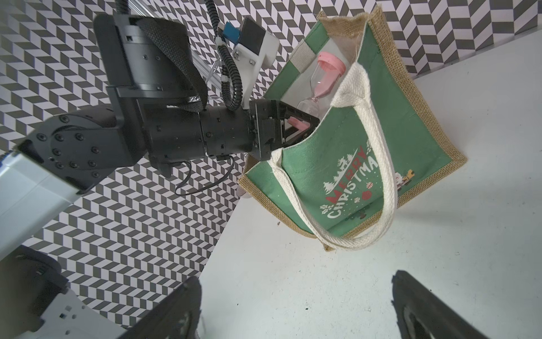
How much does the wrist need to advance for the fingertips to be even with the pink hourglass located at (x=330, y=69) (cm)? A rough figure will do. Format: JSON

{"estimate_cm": 29}

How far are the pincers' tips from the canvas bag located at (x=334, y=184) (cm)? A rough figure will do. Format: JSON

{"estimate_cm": 17}

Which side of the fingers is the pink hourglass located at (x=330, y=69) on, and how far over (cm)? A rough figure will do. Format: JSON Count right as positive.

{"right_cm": 7}

